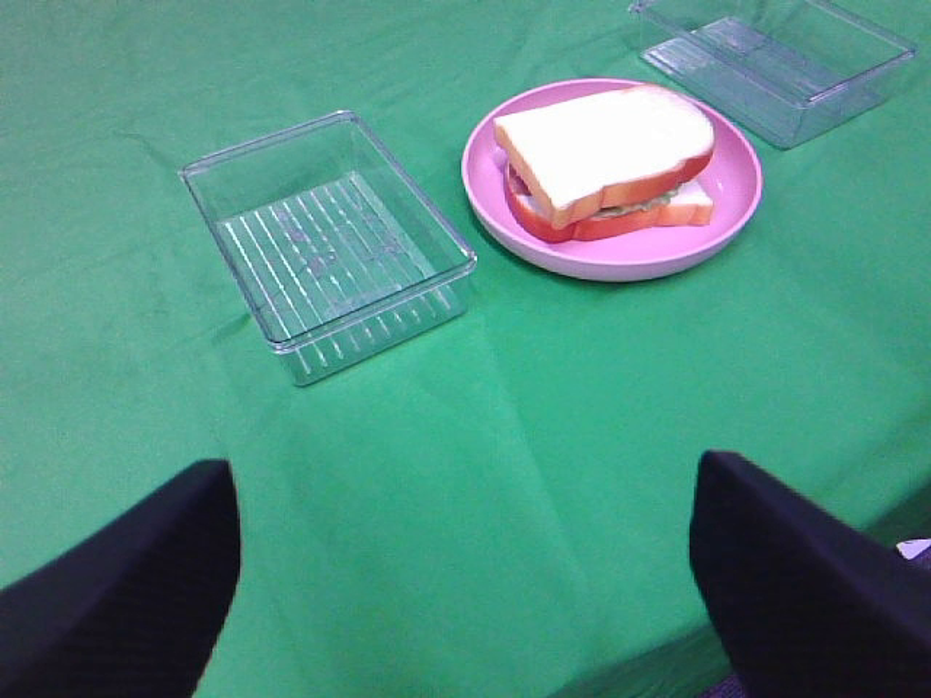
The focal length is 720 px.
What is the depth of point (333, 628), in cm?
34.4
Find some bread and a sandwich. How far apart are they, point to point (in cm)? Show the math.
Bread: pixel (690, 207), depth ≈ 50.0 cm
Sandwich: pixel (605, 163), depth ≈ 48.1 cm
Gap in the image plane ≈ 6.7 cm
Depth gap = 50.0 − 48.1 = 1.9 cm
Straight-line distance = √(gap in the image plane² + depth gap²) = √(6.7² + 1.9²) = 7.0 cm
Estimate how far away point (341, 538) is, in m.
0.37
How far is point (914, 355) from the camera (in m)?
0.44
